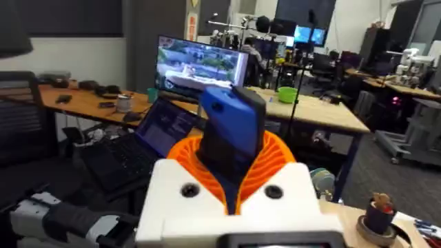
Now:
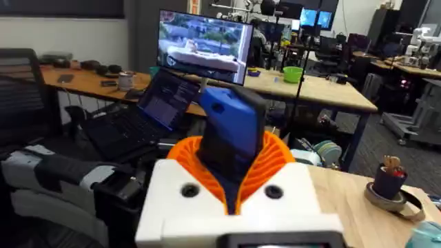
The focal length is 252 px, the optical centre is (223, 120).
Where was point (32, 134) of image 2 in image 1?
[29, 155]
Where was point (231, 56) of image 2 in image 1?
[228, 81]
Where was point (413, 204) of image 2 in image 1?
[403, 239]
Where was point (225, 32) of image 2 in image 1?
[222, 58]
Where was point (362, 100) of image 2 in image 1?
[355, 122]
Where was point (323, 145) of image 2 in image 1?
[316, 173]
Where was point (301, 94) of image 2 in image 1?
[295, 116]
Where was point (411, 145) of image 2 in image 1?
[404, 164]
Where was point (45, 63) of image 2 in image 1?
[44, 83]
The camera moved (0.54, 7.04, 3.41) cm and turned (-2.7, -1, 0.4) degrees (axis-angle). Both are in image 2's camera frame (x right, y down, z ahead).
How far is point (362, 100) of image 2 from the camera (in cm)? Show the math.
In image 1: (355, 122)
Lens distortion: small
With the camera's turn undone = (355, 122) rotated by (2.7, 1, -0.4) degrees = (361, 109)
Disparity in y = 109 − 100 = 9 px, too small to triangulate
Depth by eye ≈ 221.2 cm
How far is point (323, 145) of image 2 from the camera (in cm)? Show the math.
In image 1: (316, 173)
Lens distortion: small
With the camera's turn undone = (316, 173) rotated by (2.7, 1, -0.4) degrees = (321, 160)
Disparity in y = 160 − 145 = 15 px
Pixels from centre = 160 − 120 = 40 px
Depth = (focal length × move down − pixels from centre × move ahead) / disparity = (252 × 7.04 − 40 × 3.41) / 15 = (1774.08 − 136.4) / 15 = 1637.68 / 15 = 109.2 cm
